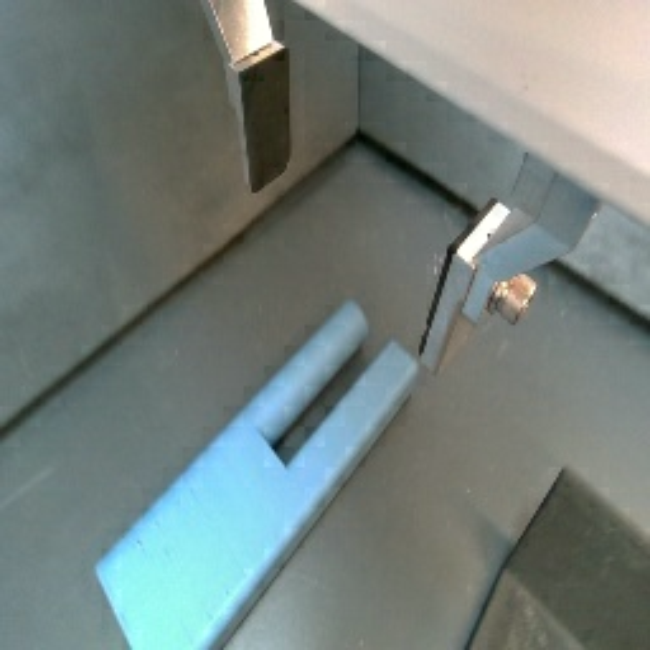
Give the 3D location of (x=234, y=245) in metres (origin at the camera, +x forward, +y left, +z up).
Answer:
(0.269, 0.056, 0.042)

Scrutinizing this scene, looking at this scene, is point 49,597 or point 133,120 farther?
point 133,120

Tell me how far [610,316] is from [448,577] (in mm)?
165

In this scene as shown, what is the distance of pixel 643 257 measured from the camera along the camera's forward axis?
228 millimetres

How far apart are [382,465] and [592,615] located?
92mm

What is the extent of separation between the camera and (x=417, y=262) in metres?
0.26

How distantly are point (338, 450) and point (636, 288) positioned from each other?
7.55 inches

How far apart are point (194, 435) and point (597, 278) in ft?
0.80

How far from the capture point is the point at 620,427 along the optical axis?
0.21 m

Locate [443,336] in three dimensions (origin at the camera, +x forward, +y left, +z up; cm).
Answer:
(12.8, -4.0, -0.2)

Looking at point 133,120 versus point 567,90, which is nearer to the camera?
point 567,90

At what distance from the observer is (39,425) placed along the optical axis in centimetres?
20.6

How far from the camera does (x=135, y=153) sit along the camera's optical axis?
0.752 feet

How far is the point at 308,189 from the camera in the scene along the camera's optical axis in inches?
11.68

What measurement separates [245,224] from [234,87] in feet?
0.41

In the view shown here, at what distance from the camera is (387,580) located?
17.2 centimetres

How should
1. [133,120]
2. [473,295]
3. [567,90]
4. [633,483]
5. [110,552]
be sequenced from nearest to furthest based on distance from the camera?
[567,90]
[473,295]
[110,552]
[633,483]
[133,120]

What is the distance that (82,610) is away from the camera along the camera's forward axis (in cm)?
16.6

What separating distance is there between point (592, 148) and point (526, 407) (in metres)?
0.18

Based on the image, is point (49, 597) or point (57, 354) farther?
point (57, 354)

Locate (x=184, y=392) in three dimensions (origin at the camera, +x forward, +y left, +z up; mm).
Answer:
(216, 73, -26)

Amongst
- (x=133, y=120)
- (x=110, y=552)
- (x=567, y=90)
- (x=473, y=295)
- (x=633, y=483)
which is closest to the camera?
(x=567, y=90)

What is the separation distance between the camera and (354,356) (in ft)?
0.74
